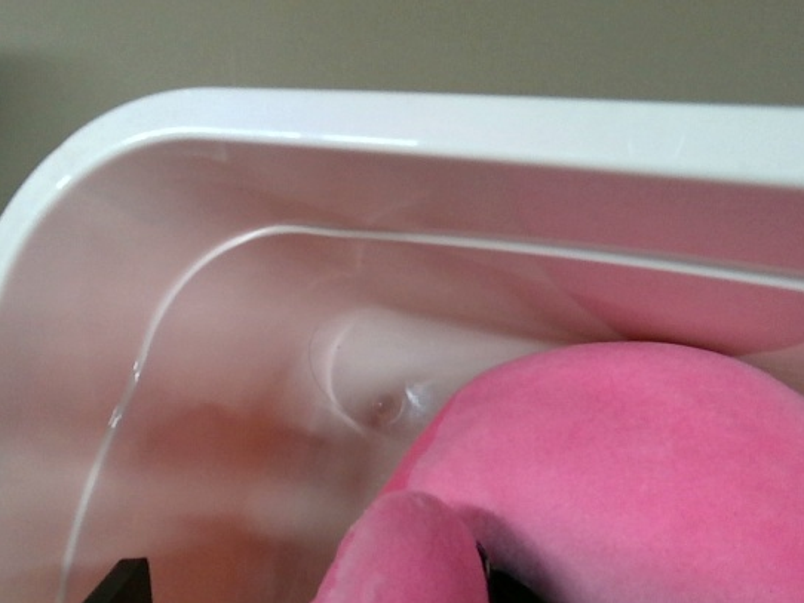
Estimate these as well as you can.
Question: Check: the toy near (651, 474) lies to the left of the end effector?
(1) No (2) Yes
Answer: (1)

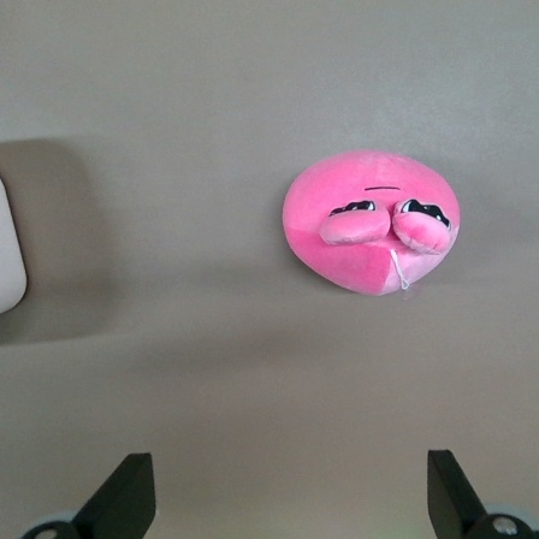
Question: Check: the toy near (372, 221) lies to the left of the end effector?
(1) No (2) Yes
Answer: (1)

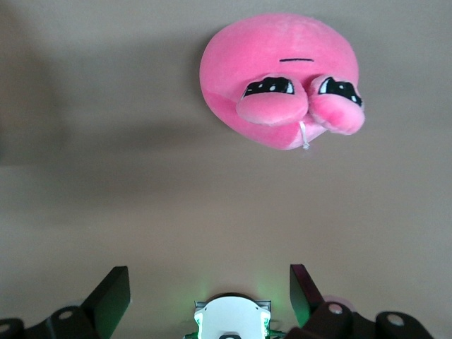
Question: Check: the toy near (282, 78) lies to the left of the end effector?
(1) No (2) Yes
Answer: (1)

